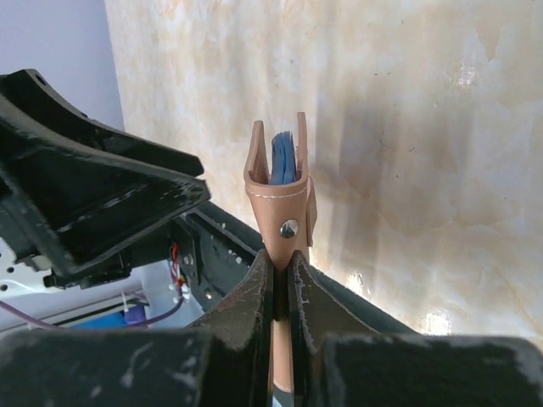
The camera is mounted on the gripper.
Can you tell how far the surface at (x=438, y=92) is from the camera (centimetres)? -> About 14.8 cm.
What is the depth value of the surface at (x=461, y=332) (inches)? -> About 6.3 in.
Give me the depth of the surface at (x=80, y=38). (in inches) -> About 26.1 in.
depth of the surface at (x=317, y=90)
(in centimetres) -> About 21.2 cm.
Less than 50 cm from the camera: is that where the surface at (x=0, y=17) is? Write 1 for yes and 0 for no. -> 0
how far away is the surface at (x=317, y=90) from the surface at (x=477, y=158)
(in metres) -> About 0.103 m.
